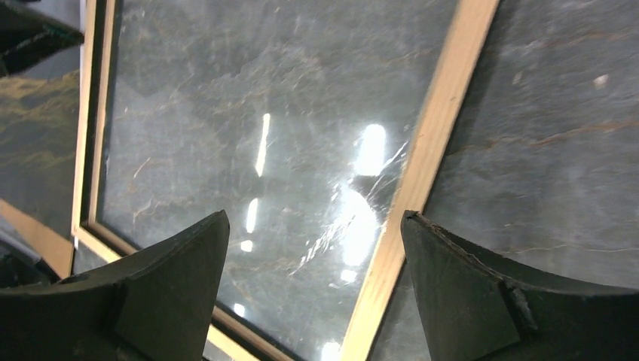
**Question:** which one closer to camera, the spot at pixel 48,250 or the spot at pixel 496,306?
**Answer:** The spot at pixel 496,306

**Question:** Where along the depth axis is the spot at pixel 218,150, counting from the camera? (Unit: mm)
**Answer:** 263 mm

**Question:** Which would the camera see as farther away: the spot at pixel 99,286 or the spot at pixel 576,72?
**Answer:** The spot at pixel 576,72

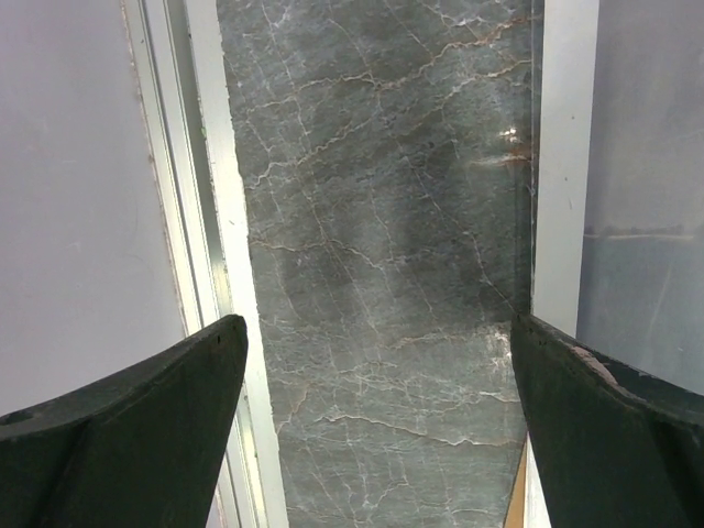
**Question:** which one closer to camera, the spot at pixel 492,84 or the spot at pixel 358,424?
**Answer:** The spot at pixel 492,84

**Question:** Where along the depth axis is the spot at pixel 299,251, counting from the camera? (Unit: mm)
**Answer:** 170 mm

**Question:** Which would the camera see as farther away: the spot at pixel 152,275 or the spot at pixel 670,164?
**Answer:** The spot at pixel 152,275

